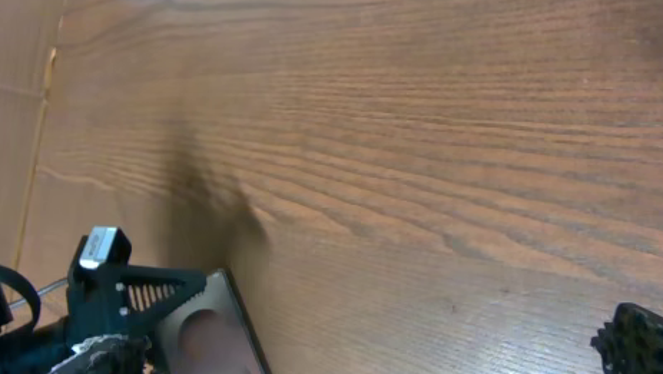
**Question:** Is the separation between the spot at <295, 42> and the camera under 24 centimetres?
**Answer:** no

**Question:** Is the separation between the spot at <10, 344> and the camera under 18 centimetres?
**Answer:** no

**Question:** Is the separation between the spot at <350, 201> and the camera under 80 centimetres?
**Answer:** yes

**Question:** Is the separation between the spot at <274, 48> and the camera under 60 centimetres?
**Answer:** yes

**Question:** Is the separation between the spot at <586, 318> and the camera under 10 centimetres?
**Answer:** no

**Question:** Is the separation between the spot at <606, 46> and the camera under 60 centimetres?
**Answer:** yes

